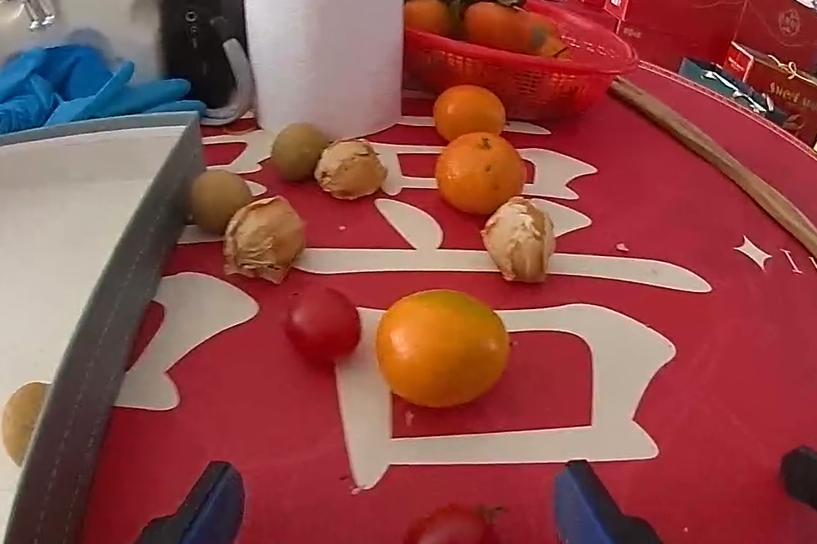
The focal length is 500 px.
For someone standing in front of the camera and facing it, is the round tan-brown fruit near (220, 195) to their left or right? right
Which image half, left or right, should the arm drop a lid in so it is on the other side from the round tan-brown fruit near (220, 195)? right
